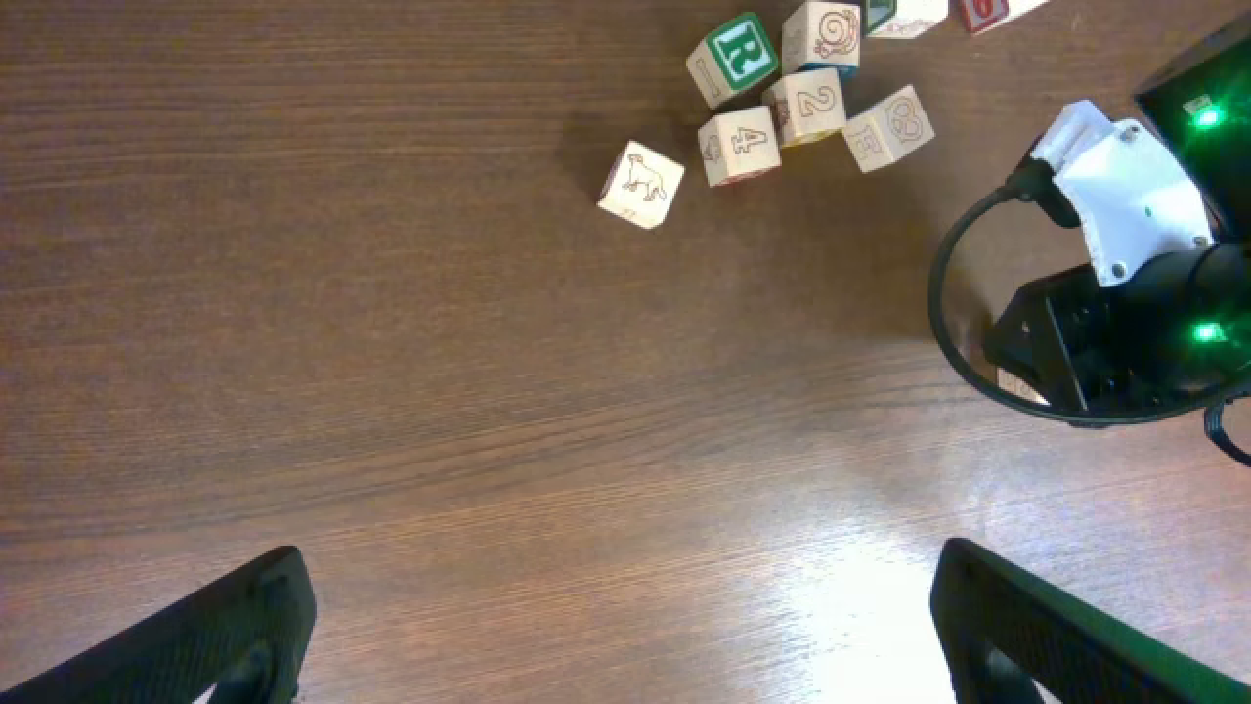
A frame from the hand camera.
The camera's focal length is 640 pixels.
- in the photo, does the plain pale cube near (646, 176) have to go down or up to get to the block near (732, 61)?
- Up.
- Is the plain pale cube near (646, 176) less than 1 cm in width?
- No.
